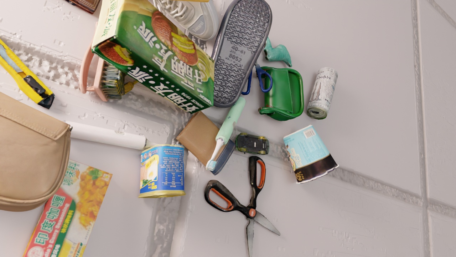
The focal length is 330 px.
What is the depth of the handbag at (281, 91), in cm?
80.9
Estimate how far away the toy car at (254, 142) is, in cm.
74.3
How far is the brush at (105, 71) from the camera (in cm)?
57.6
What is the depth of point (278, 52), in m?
0.839
